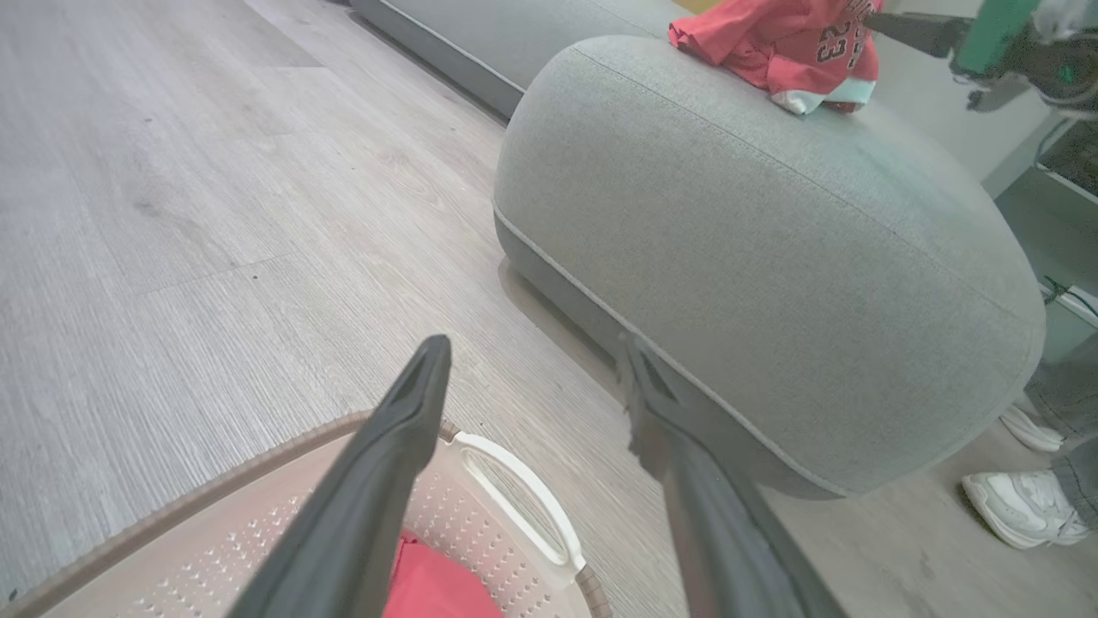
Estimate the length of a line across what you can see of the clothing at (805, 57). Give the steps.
True size: about 16.9 cm
Endpoints: (700, 57), (876, 57)
Size in the image = 876 - 700 = 176 px
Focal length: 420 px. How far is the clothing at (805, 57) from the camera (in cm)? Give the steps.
Distance = focal length * true size / size in the image = 420 * 16.9 / 176 = 40.3 cm
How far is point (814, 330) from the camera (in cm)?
37.1
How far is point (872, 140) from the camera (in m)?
0.410
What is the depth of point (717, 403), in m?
0.455
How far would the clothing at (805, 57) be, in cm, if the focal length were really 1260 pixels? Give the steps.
Distance = focal length * true size / size in the image = 1260 * 16.9 / 176 = 121.0 cm
